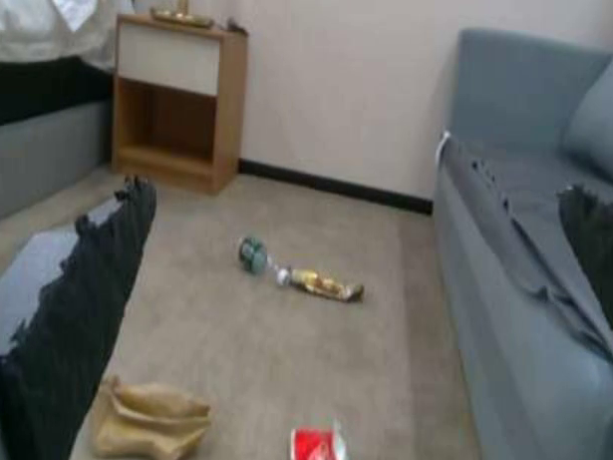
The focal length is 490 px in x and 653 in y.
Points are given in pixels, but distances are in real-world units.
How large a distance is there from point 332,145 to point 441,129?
0.44 m

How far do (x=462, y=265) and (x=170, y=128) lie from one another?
4.428ft

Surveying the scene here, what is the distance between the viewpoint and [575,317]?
551 millimetres

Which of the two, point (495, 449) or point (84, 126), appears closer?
point (495, 449)

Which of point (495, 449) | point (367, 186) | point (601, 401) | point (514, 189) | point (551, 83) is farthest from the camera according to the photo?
point (367, 186)

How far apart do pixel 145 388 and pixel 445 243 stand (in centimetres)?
92.5

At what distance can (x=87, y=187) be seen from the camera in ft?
5.35

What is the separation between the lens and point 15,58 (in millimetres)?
1259

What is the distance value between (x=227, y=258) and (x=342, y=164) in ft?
2.58

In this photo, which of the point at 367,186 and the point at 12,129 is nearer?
the point at 12,129

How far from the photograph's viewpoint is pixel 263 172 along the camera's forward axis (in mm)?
2054

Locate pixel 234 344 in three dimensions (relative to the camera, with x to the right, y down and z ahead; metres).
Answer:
(-0.149, 0.179, 1.031)

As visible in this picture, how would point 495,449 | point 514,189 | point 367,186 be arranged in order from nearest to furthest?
point 495,449, point 514,189, point 367,186

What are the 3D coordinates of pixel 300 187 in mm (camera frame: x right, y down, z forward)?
(-22, -137, 2036)

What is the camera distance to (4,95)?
1314mm

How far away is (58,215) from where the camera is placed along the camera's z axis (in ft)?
4.69

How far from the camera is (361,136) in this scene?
196.6 cm

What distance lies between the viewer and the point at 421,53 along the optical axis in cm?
186.5

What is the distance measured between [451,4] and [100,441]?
1.64 meters

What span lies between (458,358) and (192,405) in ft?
2.11

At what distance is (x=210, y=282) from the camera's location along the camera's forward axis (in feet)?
4.04

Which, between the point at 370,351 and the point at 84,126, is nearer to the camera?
the point at 370,351

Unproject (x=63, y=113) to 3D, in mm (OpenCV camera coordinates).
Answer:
(-770, -279, 1538)
